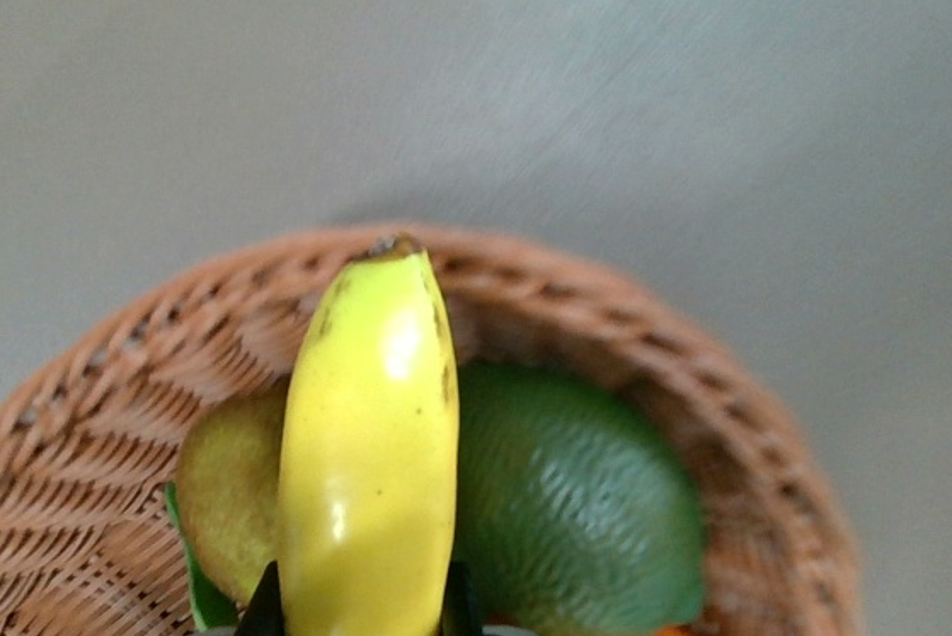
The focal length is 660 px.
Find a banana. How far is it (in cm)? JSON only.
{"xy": [367, 476], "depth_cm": 12.8}
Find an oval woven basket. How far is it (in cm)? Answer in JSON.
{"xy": [29, 556], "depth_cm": 20.5}
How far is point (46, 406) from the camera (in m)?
0.165
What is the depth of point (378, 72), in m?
0.216
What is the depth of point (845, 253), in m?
0.221
